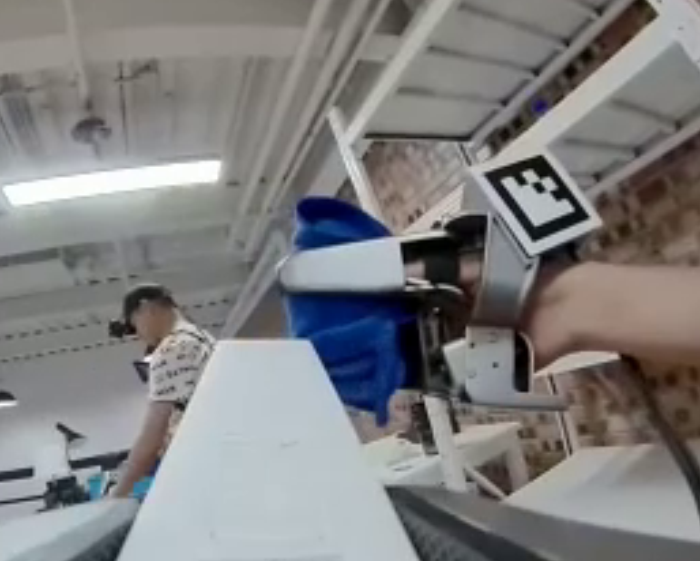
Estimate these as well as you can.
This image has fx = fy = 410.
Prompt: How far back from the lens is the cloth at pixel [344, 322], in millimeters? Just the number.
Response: 232

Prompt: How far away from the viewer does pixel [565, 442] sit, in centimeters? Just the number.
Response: 150

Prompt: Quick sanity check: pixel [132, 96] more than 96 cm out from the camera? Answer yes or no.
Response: Yes.

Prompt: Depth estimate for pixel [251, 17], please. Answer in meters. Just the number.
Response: 1.59

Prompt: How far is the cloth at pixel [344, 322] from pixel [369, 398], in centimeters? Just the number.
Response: 5

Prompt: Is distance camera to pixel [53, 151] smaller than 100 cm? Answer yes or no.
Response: No.

